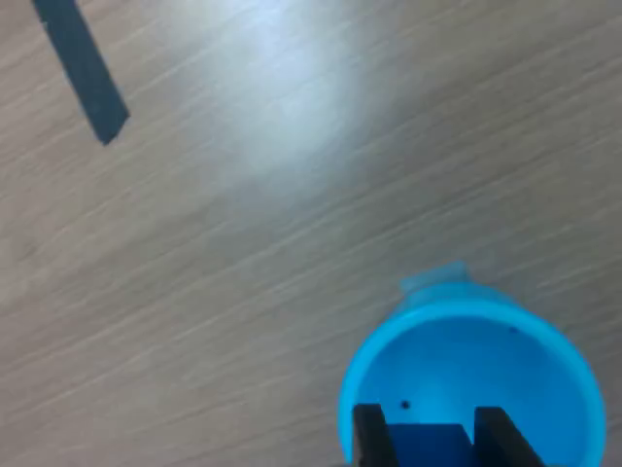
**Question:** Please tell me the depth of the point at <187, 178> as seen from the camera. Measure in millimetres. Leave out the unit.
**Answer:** 321

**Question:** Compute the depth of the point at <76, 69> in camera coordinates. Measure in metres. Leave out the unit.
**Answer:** 0.326

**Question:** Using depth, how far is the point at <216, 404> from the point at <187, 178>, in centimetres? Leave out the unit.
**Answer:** 12.7

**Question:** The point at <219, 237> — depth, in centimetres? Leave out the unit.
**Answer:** 32.1

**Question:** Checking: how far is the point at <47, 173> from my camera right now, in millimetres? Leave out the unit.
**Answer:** 337

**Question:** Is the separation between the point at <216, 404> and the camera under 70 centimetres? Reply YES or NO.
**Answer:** YES

